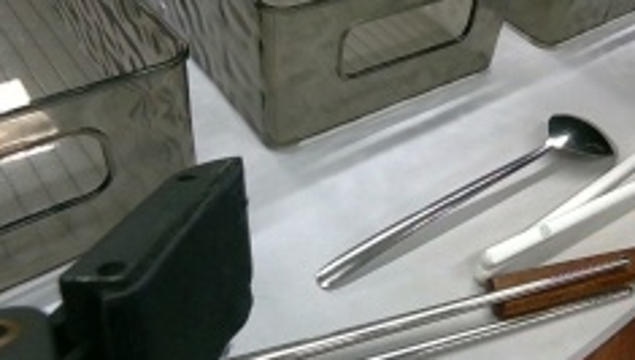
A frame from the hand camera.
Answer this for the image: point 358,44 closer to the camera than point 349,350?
No

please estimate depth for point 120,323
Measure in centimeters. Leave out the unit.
6.8

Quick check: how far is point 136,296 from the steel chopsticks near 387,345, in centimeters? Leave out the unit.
16.2

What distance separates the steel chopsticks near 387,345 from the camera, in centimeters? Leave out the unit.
21.7

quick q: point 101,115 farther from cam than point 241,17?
No

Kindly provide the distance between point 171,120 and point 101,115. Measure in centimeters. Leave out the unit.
2.6

